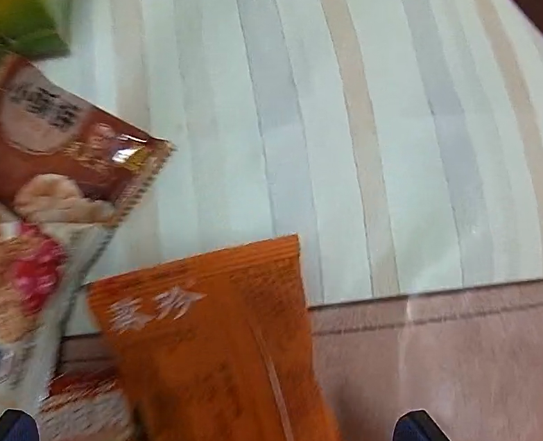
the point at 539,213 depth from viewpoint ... 16.7 cm
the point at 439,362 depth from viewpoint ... 17.3 cm
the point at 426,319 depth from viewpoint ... 17.2 cm
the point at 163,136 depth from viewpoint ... 15.9 cm
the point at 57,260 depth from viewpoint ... 15.1 cm
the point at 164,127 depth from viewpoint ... 15.8 cm
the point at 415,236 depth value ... 16.8 cm
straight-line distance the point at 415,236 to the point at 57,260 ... 14.2 cm
